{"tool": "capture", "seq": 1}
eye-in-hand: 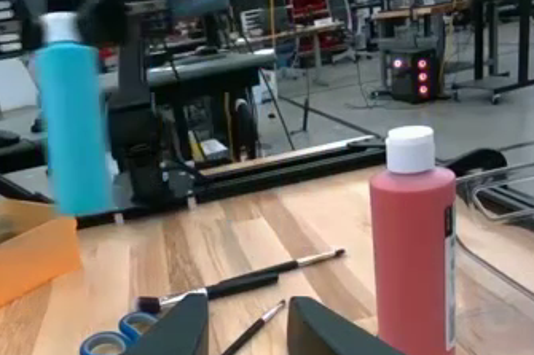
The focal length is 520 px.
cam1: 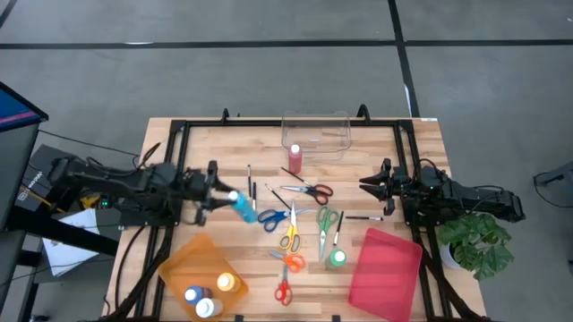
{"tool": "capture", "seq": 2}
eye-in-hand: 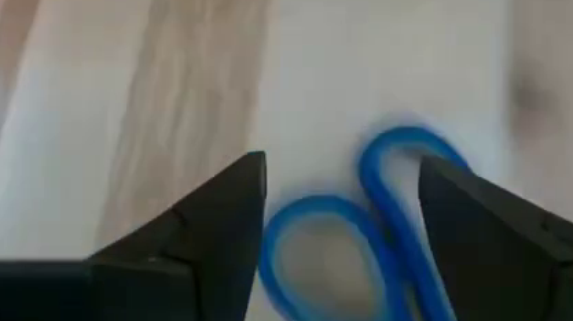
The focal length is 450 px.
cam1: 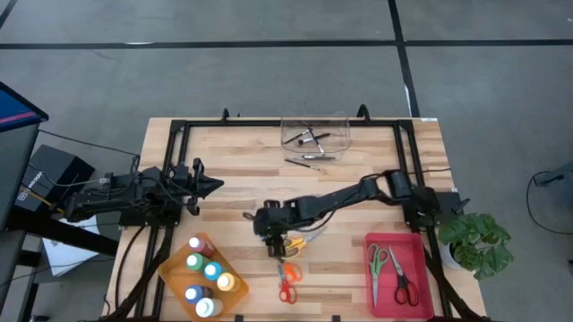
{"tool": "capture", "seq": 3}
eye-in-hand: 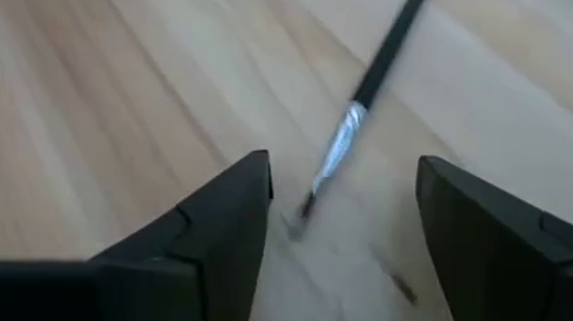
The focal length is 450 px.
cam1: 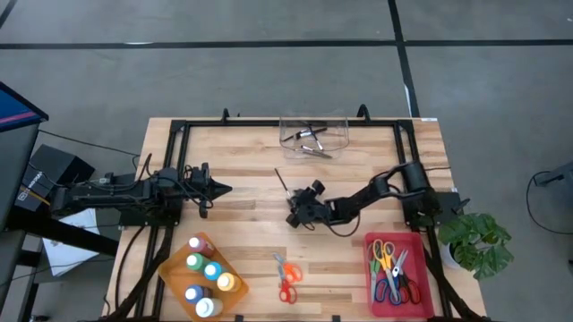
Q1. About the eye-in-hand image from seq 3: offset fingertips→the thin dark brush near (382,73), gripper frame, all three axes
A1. right: 14 mm / up: 14 mm / forward: 36 mm

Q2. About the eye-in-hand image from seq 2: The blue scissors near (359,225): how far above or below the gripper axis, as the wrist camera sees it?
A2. down: 34 mm

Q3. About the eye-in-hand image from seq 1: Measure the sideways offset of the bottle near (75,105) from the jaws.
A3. left: 107 mm

